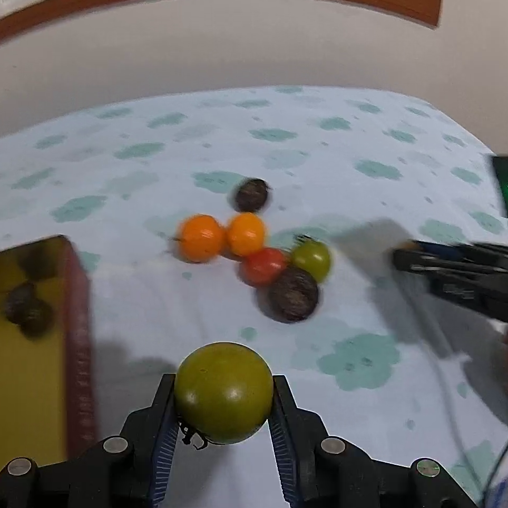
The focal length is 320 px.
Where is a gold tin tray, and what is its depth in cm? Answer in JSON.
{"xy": [14, 395], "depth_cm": 20.6}
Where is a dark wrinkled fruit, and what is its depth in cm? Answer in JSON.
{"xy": [292, 295], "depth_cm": 22.4}
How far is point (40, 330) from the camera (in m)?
0.239
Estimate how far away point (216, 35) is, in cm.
59.0
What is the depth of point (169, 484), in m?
0.175
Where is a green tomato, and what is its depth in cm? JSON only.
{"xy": [310, 255], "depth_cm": 23.8}
